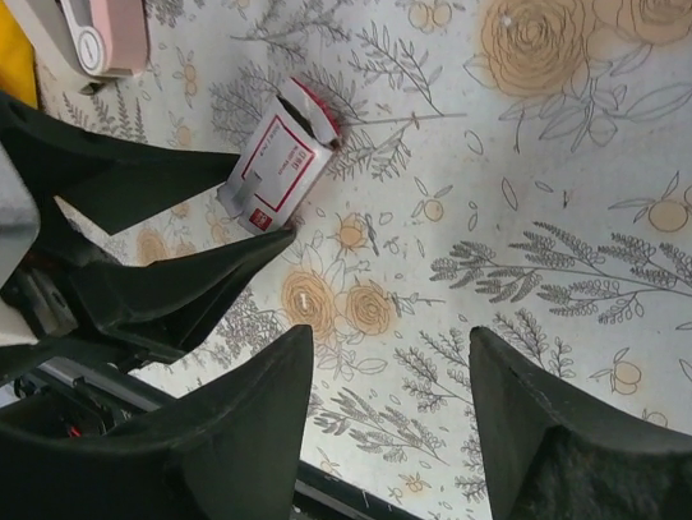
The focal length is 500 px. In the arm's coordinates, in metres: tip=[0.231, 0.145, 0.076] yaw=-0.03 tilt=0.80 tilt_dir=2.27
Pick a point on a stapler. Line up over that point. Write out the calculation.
Stapler: pixel (86, 28)
Spot straight below the gripper: (492, 274)
Offset right in the picture ≈ -0.237 m
Offset up in the picture ≈ 0.111 m
Picture right, in the arm's axes = (cos(yaw), sin(yaw)) = (cos(-0.03), sin(-0.03)) = (1.000, -0.030)
Picture up, in the arm's axes = (-sin(yaw), cos(yaw)) = (0.030, 1.000)
Move = offset right × picture right + offset up × picture up = -0.237 × (1.000, -0.030) + 0.111 × (0.030, 1.000) = (-0.234, 0.118) m
Target = tip + move = (0.231, 0.145) + (-0.234, 0.118) = (-0.003, 0.263) m
Length of the move = √((-0.234)² + 0.118²) = 0.262 m
Lined up before the move (within 0.02 m)? 0.262 ≥ 0.02, so no
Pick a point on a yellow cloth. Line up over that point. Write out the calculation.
Yellow cloth: pixel (7, 51)
Spot straight below the gripper: (492, 274)
Offset right in the picture ≈ -0.369 m
Offset up in the picture ≈ 0.109 m
Picture right, in the arm's axes = (cos(yaw), sin(yaw)) = (cos(-0.03), sin(-0.03)) = (1.000, -0.030)
Picture up, in the arm's axes = (-sin(yaw), cos(yaw)) = (0.030, 1.000)
Move = offset right × picture right + offset up × picture up = -0.369 × (1.000, -0.030) + 0.109 × (0.030, 1.000) = (-0.366, 0.120) m
Target = tip + move = (0.231, 0.145) + (-0.366, 0.120) = (-0.135, 0.265) m
Length of the move = √((-0.366)² + 0.120²) = 0.385 m
Lined up before the move (within 0.02 m)? 0.385 ≥ 0.02, so no
